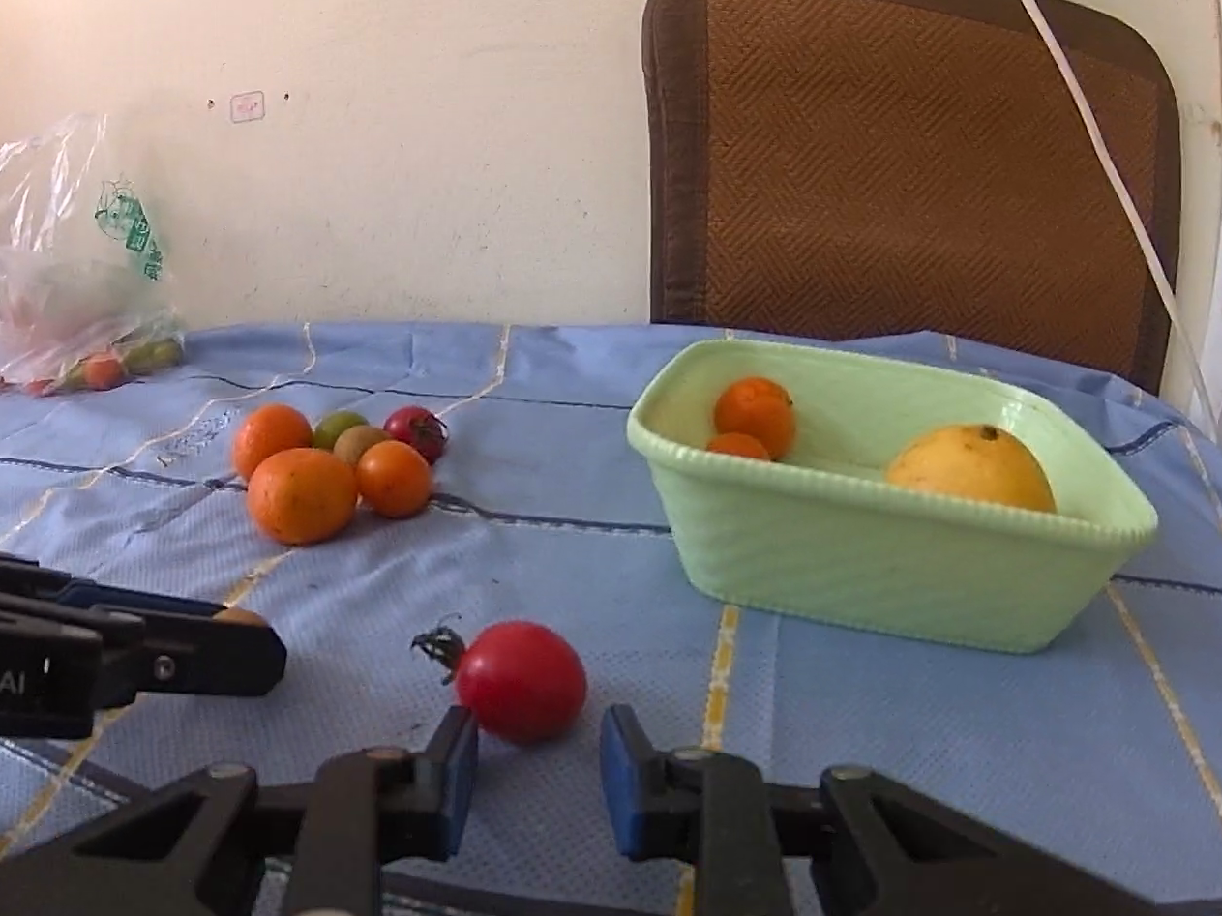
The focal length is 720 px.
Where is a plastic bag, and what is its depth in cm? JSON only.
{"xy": [48, 287], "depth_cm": 44.9}
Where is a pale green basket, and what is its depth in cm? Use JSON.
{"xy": [812, 537], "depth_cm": 18.7}
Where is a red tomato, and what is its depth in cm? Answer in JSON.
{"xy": [408, 423], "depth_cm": 30.5}
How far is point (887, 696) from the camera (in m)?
0.179
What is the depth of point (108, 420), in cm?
40.7
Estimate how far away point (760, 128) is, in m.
0.372
